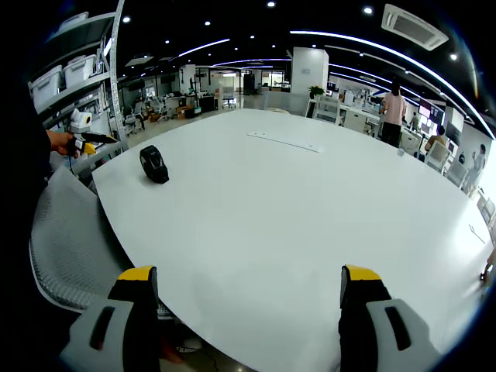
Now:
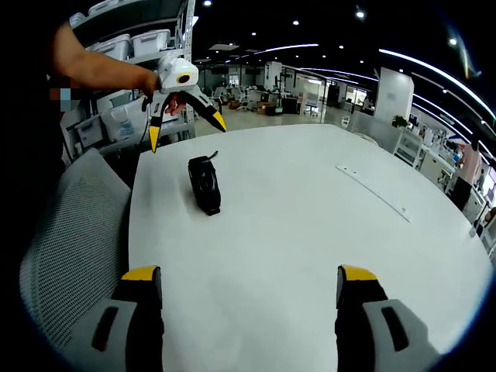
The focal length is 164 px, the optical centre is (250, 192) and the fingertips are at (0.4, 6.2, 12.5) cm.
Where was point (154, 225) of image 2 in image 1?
[124, 206]
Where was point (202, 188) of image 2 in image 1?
[154, 165]
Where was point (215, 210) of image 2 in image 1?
[166, 178]
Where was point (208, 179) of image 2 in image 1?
[157, 157]
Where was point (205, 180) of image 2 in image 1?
[155, 158]
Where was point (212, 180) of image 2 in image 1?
[160, 159]
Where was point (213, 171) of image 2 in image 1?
[159, 153]
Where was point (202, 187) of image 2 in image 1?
[154, 165]
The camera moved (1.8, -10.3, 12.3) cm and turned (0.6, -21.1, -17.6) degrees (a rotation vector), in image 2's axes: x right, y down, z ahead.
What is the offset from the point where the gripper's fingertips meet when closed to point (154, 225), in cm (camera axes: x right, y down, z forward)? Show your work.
Same point in image 1: (124, 206)
Lens distortion: too large to triangulate
Depth ≈ 26.6 cm
Right of the camera ≈ -18.1 cm
Down from the camera ≈ 6.3 cm
Offset = (right, down, depth) - fingertips = (-18.1, 6.3, 26.6) - (0.4, 6.2, 12.5) = (-18.5, 0.1, 14.1) cm
Would the fingertips close on that exact spot? no
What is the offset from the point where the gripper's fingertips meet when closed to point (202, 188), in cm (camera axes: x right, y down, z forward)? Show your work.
Same point in image 1: (154, 165)
Lens distortion: too large to triangulate
Depth ≈ 28.6 cm
Right of the camera ≈ -8.6 cm
Down from the camera ≈ -0.6 cm
Offset = (right, down, depth) - fingertips = (-8.6, -0.6, 28.6) - (0.4, 6.2, 12.5) = (-9.0, -6.8, 16.1) cm
Would the fingertips close on that exact spot? no
